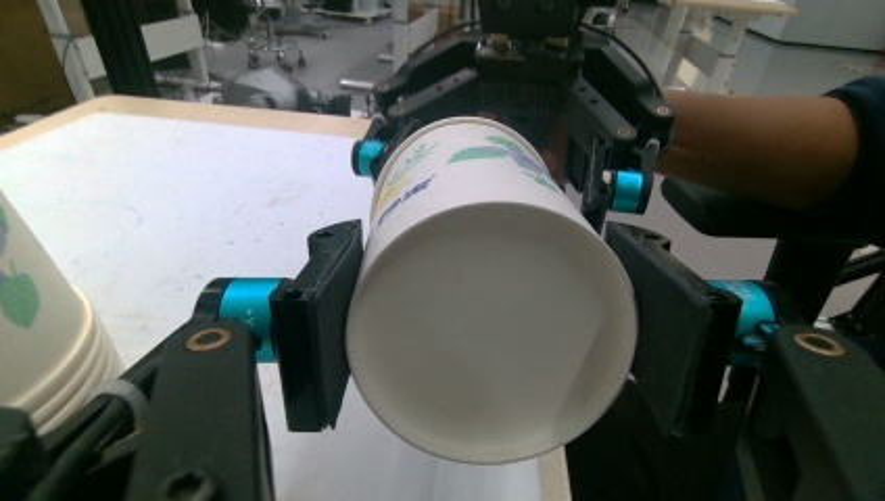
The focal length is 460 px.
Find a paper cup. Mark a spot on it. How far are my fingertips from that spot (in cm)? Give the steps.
Where the fingertips would meet: pixel (481, 280), depth ~ 11.4 cm
Paper cup: pixel (493, 318), depth ~ 8.3 cm
Forward = object depth - fingertip depth = 8.3 - 11.4 = -3.1 cm
Right of the fingertips ~ 0.0 cm
Down from the fingertips ~ 0.5 cm
Straight-line distance = sqrt(forward**2 + right**2 + down**2) = sqrt((-3.1)**2 + 0.0**2 + 0.5**2) = 3.1 cm
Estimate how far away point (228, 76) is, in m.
2.696
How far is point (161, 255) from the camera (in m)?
0.325
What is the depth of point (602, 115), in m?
0.181
